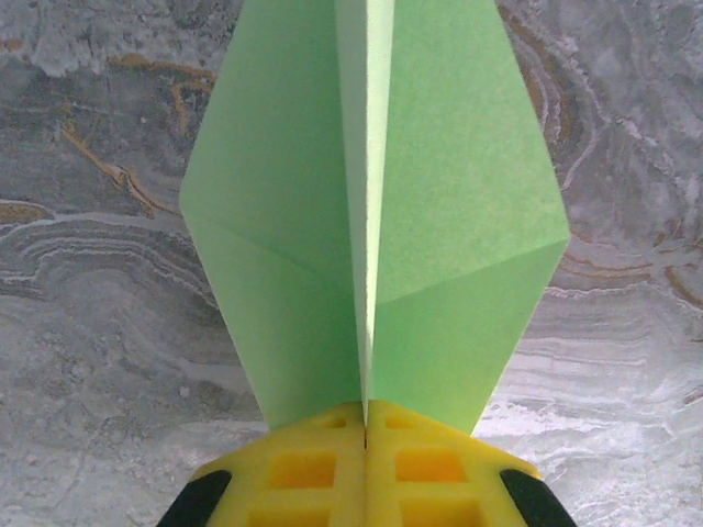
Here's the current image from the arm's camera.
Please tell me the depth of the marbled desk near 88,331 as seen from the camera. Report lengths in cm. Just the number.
10.2
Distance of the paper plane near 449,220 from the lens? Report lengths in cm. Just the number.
7.8
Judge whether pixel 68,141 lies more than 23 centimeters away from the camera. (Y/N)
N
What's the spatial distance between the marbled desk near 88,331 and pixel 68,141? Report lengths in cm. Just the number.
4.4
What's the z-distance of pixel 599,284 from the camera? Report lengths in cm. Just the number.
13.7
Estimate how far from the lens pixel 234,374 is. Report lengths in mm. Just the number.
112
